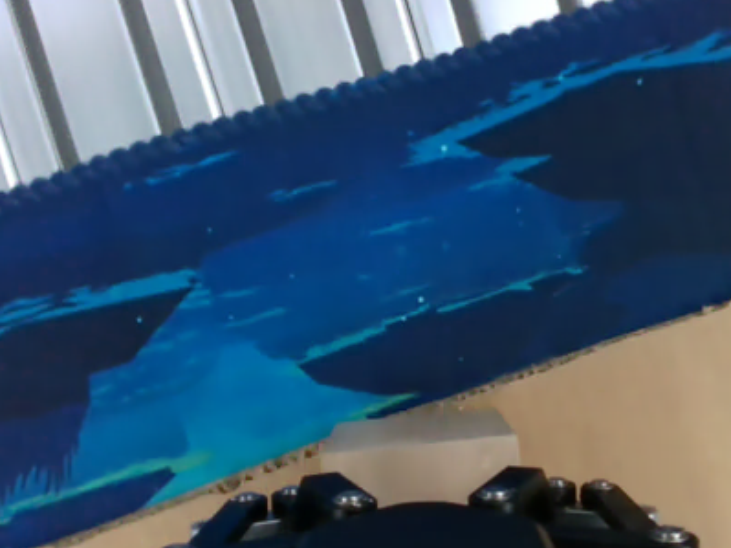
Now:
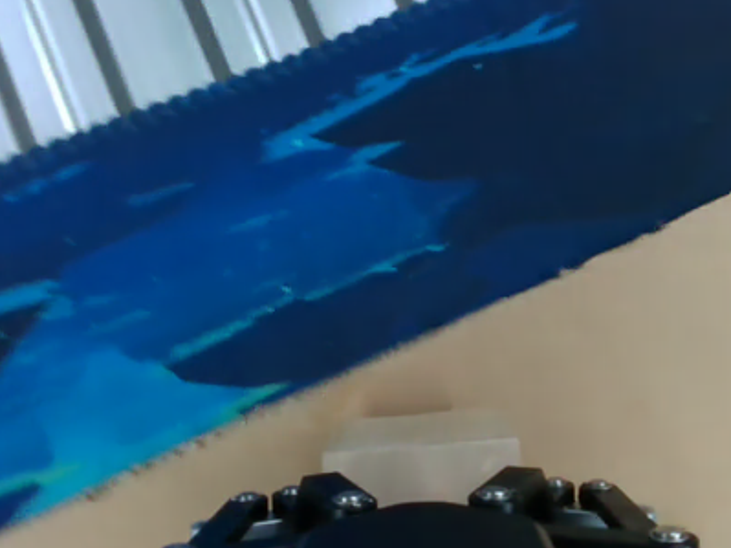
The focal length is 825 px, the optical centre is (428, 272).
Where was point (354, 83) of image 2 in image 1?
[508, 89]
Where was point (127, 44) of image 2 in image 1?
[278, 31]
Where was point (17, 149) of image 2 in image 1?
[161, 132]
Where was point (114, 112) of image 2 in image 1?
[260, 100]
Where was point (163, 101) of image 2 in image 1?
[311, 93]
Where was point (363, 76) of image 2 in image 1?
[518, 82]
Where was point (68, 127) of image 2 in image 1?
[213, 112]
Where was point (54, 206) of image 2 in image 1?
[196, 195]
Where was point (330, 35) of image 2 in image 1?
[487, 36]
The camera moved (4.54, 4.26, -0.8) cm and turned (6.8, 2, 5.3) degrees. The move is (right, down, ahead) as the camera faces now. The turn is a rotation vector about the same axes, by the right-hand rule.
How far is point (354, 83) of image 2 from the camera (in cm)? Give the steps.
Same point in image 1: (508, 89)
Lens distortion: small
With the camera's turn undone = (508, 89) rotated by (-6.8, -2, -5.3) degrees = (465, 185)
Disparity in x = 465 − 354 = 111 px
Pixels from centre = 465 − 428 = 37 px
Depth = (focal length × move right − pixels from centre × move ahead) / disparity = (825 × 4.54 − 37 × (-0.8)) / 111 = (3745.5 − (-29.6)) / 111 = 3775.1 / 111 = 34.0 cm
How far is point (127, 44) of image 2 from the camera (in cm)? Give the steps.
Same point in image 1: (278, 31)
Lens distortion: small
With the camera's turn undone = (278, 31) rotated by (-6.8, -2, -5.3) degrees = (236, 148)
Disparity in x = 236 − 127 = 109 px
Pixels from centre = 236 − 428 = -192 px
Depth = (focal length × move right − pixels from centre × move ahead) / disparity = (825 × 4.54 − (-192) × (-0.8)) / 109 = (3745.5 − 153.6) / 109 = 3591.9 / 109 = 33.0 cm
